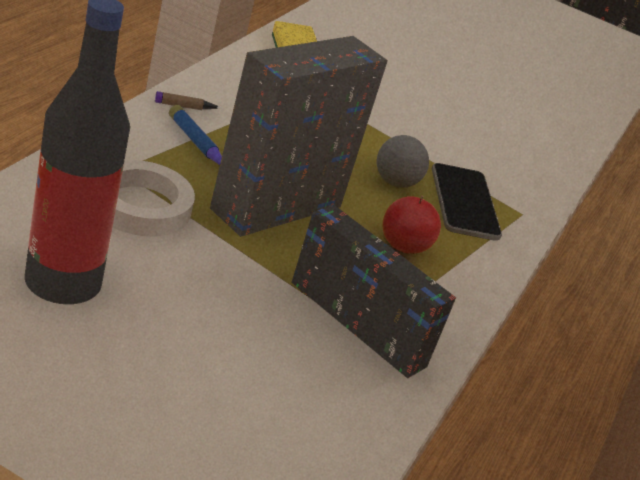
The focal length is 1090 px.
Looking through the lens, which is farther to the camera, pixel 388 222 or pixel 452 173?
pixel 452 173

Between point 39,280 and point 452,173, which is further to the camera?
point 452,173

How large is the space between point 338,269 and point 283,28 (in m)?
0.63

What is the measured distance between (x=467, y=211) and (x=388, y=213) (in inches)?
6.27

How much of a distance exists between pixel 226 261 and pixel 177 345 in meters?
0.15

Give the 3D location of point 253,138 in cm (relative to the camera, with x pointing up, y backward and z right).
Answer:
(10.8, -116.7, -7.1)

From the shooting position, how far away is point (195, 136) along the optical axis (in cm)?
134.8

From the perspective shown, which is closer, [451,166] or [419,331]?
[419,331]

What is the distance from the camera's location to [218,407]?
3.290 feet

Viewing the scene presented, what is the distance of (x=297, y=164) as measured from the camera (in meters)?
1.22

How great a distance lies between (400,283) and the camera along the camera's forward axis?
3.517ft

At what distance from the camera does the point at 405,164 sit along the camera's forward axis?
53.44 inches

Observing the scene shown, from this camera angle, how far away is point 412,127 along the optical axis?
5.074ft

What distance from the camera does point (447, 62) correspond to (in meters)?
1.76

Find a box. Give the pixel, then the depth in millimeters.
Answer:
(372, 290), 1101 millimeters

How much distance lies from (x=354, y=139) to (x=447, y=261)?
182mm

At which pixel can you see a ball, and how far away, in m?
(402, 161), 1.357 m

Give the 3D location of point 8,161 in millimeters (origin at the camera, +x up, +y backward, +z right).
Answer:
(167, -2332, -664)

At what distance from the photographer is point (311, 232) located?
1.14m
